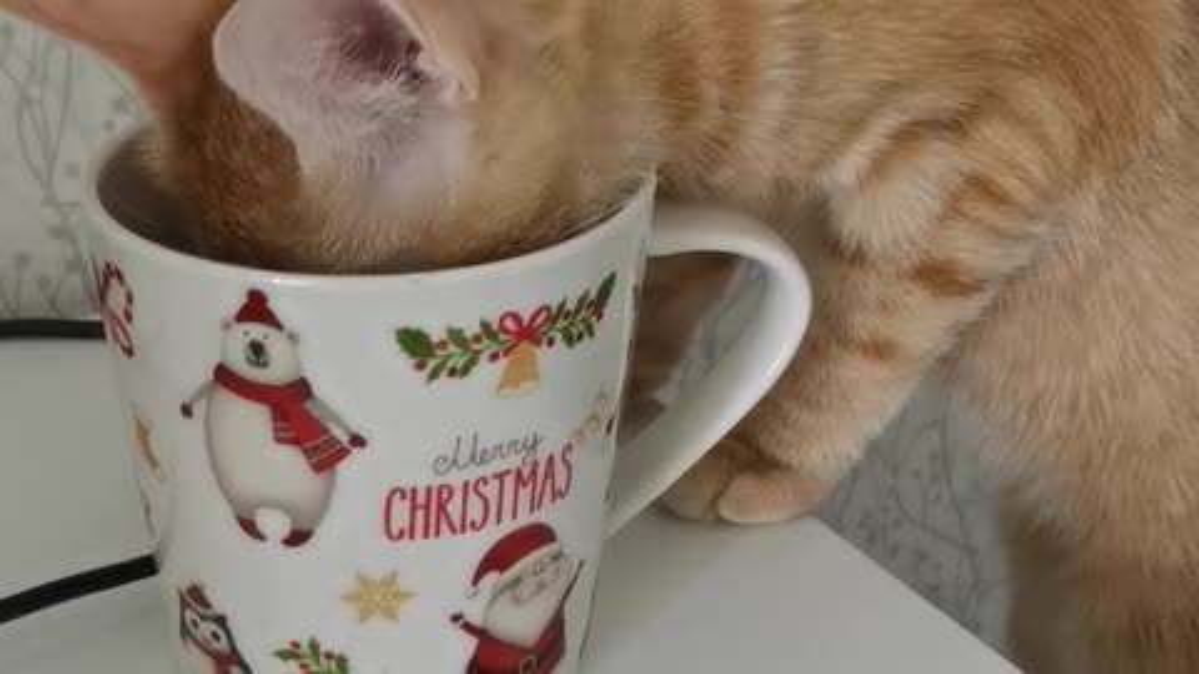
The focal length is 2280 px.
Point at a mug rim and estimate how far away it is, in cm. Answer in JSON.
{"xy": [338, 280], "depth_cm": 36.5}
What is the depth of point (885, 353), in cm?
52.5
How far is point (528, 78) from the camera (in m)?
0.414
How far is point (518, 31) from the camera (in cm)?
40.7
